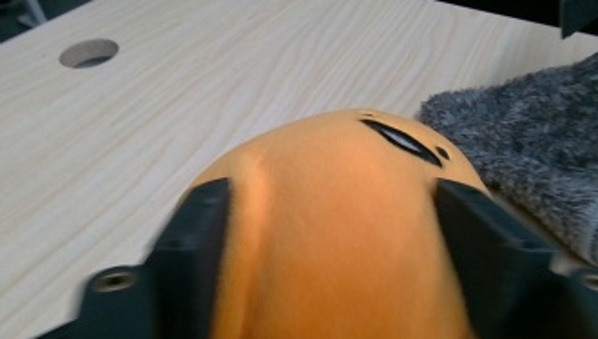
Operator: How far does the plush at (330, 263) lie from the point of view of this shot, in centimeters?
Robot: Around 9.0cm.
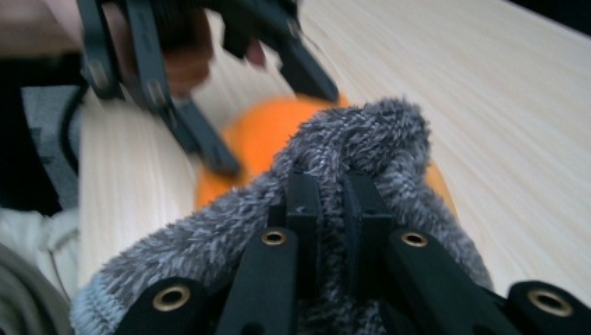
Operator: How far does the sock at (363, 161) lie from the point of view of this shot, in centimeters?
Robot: Around 9.6cm.
